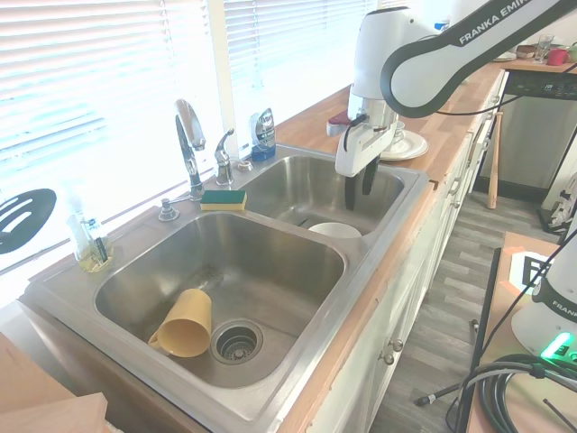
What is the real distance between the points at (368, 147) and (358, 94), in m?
0.096
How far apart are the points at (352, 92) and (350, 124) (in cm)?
7.2
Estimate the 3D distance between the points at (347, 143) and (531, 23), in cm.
28.1
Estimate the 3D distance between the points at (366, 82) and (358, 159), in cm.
12.7
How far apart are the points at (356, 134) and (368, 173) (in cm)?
17.7
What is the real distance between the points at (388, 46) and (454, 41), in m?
0.130
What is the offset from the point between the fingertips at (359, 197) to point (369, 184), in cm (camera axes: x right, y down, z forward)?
2.5, -2.8, 1.7
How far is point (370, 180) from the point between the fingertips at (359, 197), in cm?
4.5
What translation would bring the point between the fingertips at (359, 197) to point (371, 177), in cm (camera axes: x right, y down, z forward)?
2.8, -4.3, 0.5
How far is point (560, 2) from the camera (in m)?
0.396
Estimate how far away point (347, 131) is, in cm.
58.9
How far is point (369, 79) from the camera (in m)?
0.590
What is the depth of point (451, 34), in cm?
44.7
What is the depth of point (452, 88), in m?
0.473
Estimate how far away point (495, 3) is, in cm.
41.9
